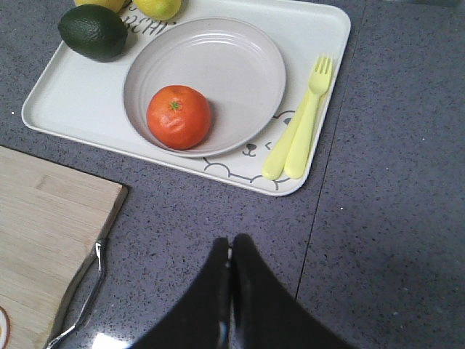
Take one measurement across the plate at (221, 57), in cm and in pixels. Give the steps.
Actual span ≈ 20.4 cm
Opposite edges: (149, 142), (261, 30)
Span in the image = √((261 − 149)² + (142 − 30)²) = 158 px
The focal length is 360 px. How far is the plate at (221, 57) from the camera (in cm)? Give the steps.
Depth = focal length × actual span ÷ span in the image = 360 × 20.4 ÷ 158 = 46.5 cm
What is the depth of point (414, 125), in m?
0.404
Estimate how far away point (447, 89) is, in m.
0.417
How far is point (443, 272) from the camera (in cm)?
34.0
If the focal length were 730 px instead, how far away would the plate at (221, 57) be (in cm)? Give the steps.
Depth = focal length × actual span ÷ span in the image = 730 × 20.4 ÷ 158 = 94.3 cm
